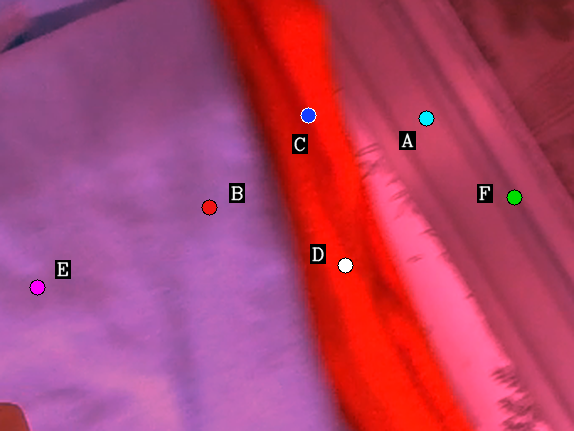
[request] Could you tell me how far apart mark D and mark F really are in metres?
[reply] 0.087
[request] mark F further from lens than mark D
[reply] yes
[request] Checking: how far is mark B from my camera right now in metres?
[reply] 0.148
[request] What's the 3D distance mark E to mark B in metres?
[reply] 0.042
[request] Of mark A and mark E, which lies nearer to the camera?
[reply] mark E
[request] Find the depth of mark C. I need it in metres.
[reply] 0.166
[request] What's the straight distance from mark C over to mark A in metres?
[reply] 0.073
